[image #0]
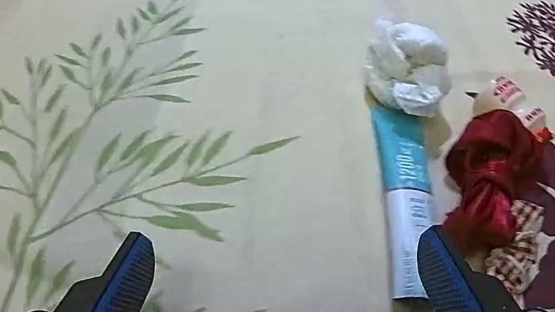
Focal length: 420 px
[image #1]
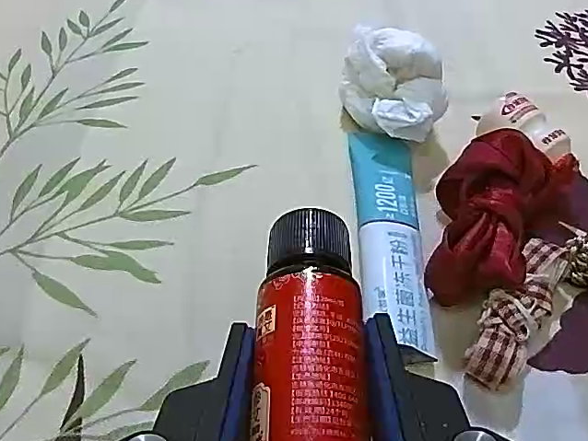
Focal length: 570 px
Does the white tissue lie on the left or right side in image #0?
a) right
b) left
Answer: a
